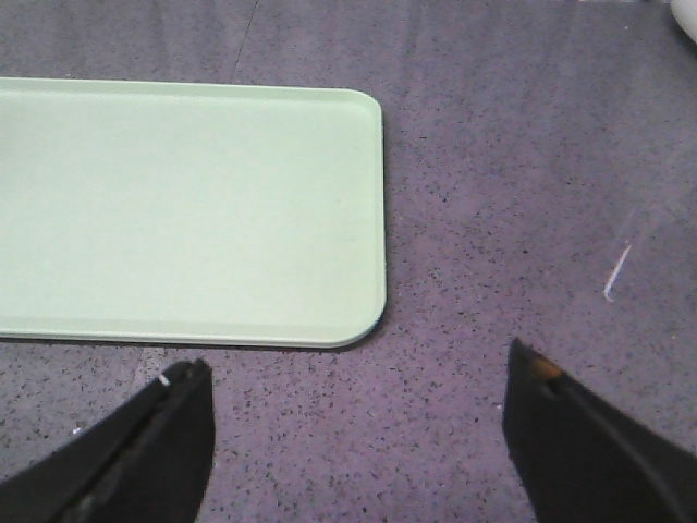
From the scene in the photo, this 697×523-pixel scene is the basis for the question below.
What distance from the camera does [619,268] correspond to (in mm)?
351

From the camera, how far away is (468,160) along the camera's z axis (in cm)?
42.6

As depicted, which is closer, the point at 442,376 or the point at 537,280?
the point at 442,376

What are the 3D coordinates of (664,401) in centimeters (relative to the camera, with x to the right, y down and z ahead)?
(17.0, 8.1, 28.8)

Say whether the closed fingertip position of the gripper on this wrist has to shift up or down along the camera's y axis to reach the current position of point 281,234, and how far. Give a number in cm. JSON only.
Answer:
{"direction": "up", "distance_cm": 4.2}

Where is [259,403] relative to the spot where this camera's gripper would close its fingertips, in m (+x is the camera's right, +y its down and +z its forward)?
(-0.048, 0.050, 0.169)

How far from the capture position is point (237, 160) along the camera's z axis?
0.42 m

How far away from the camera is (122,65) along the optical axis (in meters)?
0.52

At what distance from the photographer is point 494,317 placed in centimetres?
32.3

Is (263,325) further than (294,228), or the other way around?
(294,228)

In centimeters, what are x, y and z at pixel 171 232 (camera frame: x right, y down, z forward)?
(-11.8, -1.1, 36.5)

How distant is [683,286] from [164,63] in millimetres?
474

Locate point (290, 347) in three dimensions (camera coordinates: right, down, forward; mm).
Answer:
(-32, 56, 309)

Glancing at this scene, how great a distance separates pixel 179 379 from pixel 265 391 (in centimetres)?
19.6

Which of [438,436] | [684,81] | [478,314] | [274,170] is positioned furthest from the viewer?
[684,81]

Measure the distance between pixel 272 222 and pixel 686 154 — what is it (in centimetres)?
33.4

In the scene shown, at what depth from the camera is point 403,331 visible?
1.037 ft

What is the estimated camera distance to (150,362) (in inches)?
11.87

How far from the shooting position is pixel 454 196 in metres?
0.40

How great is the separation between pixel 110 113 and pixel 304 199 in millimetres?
198

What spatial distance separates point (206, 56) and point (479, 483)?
1.499 ft

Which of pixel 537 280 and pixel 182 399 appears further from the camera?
pixel 537 280

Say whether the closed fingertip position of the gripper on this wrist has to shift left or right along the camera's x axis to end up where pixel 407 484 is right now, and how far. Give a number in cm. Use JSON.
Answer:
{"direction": "right", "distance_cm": 2.7}

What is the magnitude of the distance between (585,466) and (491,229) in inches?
11.98

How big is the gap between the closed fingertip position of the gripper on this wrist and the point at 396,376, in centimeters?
18.6

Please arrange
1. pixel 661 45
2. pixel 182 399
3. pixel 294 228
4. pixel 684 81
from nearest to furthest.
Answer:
1. pixel 182 399
2. pixel 294 228
3. pixel 684 81
4. pixel 661 45

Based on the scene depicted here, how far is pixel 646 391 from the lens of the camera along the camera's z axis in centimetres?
29.2
